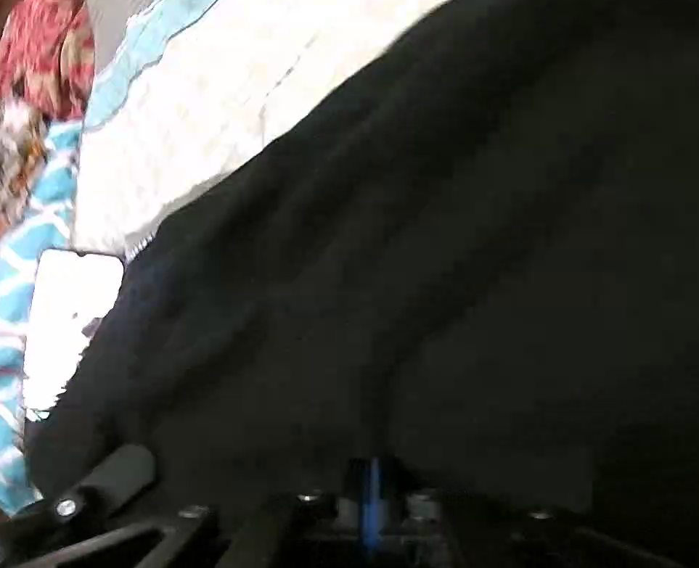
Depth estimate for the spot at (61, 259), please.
about 38.8 cm
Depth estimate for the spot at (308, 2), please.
about 29.1 cm
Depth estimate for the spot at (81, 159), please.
about 70.1 cm
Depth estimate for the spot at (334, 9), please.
about 26.8 cm
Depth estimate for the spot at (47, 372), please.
about 35.6 cm
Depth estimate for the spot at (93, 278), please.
about 39.1 cm
